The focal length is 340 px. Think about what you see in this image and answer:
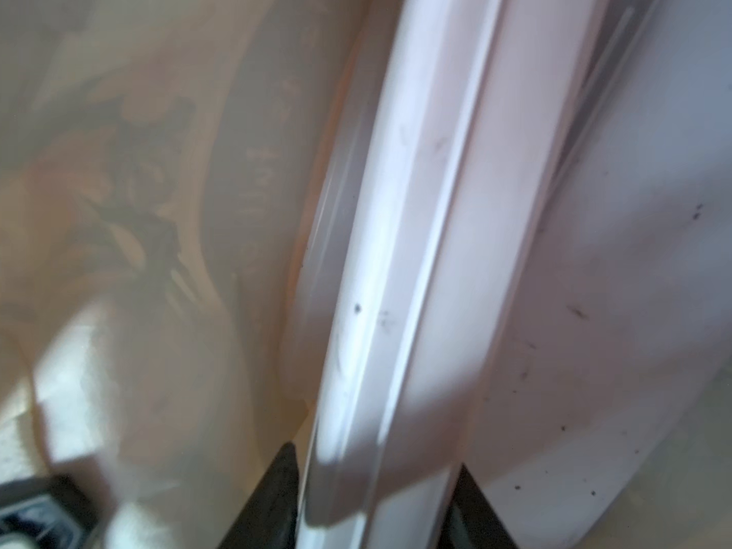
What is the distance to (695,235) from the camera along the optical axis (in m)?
0.112

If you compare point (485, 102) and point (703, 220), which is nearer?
point (485, 102)

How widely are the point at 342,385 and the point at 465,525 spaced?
0.116 feet

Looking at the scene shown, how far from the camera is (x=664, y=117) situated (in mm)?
98

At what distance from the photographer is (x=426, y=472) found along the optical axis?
70mm

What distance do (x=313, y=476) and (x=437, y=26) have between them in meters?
0.080

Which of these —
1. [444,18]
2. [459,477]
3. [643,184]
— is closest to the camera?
[444,18]

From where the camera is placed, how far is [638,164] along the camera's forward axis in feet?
0.344

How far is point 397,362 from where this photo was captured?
0.213 feet

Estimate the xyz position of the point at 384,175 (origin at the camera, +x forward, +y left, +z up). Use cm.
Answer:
(6.1, -0.3, 1.7)

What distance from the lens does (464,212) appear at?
0.060 meters

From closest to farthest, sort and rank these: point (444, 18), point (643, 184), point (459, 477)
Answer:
point (444, 18), point (459, 477), point (643, 184)

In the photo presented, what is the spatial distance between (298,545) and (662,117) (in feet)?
0.464

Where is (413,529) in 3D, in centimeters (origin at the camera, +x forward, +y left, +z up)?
(7.1, -1.0, -4.8)

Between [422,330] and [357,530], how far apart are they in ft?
0.132

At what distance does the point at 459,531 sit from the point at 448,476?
0.033 ft

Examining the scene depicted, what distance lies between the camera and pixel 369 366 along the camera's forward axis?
0.211 feet

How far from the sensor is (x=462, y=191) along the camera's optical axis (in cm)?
5.9

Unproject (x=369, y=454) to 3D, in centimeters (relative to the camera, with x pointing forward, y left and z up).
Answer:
(6.8, -0.1, -3.3)

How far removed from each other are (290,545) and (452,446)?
41 mm

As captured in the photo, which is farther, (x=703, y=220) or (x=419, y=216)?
(x=703, y=220)

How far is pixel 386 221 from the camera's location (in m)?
0.060
